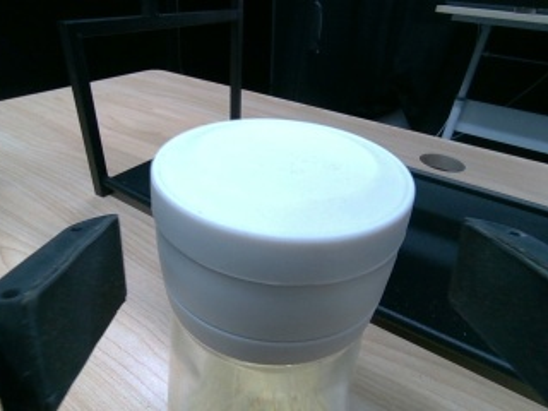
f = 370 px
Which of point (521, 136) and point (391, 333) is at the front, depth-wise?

point (391, 333)

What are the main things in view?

A lidded container, gripper fingers, wooden tabletops, black metal frame

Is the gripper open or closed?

Open

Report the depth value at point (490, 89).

59.3 in

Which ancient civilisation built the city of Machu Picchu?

The Inca built Machu Picchu in the Andes of Peru.

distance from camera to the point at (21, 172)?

12.9 in

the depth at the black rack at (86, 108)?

10.1 in

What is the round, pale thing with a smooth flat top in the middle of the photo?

It is the lid of a clear container.

